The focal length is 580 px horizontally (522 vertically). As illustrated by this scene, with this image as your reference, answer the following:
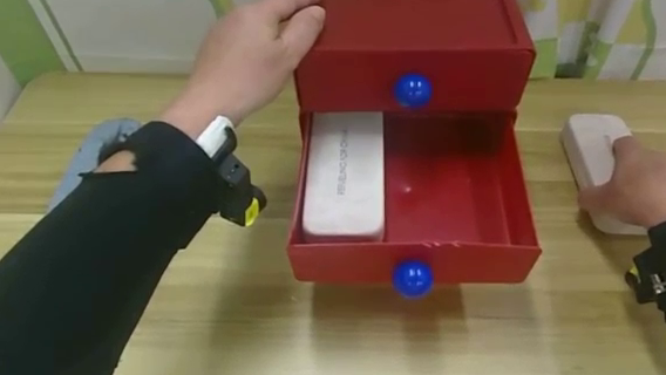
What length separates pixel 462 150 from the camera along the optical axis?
1.830 ft

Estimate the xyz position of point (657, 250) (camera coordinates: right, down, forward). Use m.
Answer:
(0.245, 0.053, 0.426)

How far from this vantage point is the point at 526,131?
2.153 ft

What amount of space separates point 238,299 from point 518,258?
0.832 ft

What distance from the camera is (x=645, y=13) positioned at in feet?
2.012

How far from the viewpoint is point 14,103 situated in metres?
0.716

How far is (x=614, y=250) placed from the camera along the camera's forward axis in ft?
1.814

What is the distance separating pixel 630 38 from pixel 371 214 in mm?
438

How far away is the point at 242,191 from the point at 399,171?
7.47 inches

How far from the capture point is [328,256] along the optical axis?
1.425 ft

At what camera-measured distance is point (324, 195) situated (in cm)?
47.8

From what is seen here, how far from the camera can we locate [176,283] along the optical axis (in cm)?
55.0

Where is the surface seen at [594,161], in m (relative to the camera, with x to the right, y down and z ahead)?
(0.271, -0.030, 0.580)

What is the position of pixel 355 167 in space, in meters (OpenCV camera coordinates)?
(0.020, -0.019, 0.492)

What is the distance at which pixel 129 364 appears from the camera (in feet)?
1.663
